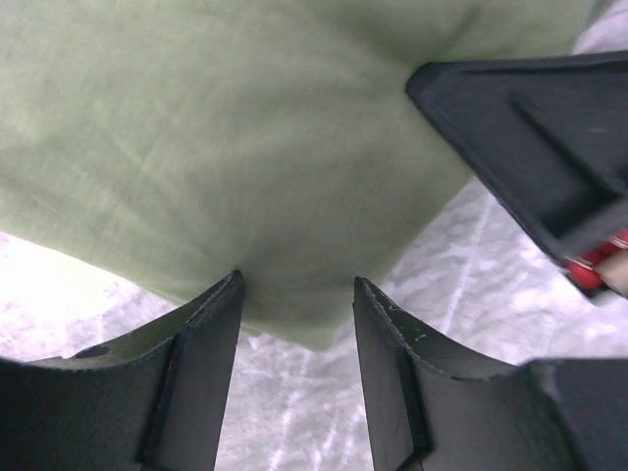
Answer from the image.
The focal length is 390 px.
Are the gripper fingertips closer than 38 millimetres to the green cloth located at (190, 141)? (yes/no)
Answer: No
